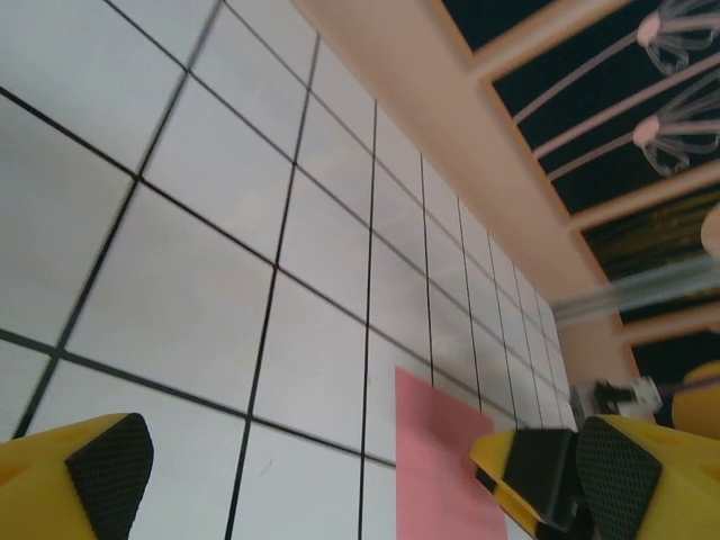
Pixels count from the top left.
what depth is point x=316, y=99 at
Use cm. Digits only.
41.5
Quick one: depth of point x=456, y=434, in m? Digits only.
0.415
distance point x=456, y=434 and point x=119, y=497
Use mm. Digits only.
374
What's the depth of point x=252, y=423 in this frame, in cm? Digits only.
24.1
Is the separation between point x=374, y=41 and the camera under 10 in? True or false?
false
